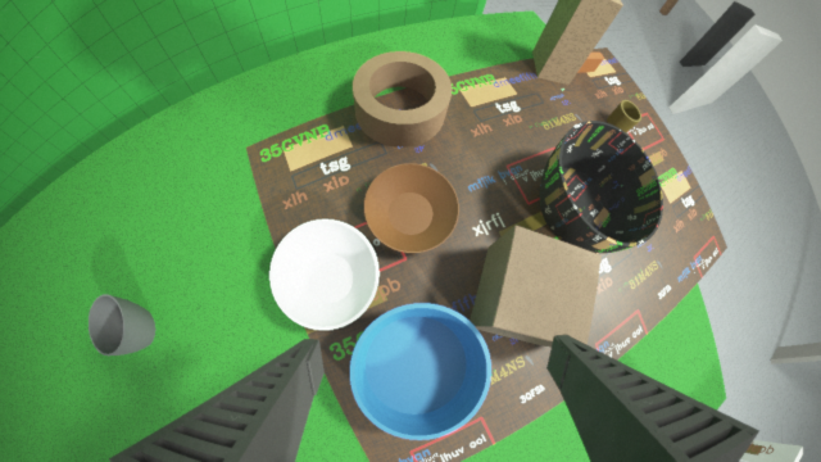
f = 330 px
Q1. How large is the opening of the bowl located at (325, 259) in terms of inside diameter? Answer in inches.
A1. 3.9

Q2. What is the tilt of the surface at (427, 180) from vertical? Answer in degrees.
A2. 47

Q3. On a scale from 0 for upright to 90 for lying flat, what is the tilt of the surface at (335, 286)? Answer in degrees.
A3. 90

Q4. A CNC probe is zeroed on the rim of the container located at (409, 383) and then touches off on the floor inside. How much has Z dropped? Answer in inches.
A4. 2.0

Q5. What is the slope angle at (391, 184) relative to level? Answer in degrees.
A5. 42

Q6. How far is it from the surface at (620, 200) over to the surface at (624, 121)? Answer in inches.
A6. 5.1

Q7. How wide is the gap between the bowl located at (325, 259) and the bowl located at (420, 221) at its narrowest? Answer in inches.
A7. 0.5

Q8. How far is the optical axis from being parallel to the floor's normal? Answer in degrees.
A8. 17

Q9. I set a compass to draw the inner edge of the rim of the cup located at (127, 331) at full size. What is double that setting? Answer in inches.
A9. 2.4

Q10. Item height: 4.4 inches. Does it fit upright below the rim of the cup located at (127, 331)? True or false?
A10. false

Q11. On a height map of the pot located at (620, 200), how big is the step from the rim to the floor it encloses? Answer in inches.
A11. 3.3

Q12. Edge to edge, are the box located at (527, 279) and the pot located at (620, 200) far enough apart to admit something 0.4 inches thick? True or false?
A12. true

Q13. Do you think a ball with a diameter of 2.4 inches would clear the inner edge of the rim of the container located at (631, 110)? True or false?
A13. false

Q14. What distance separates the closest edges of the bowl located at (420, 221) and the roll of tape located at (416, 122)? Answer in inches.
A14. 1.4

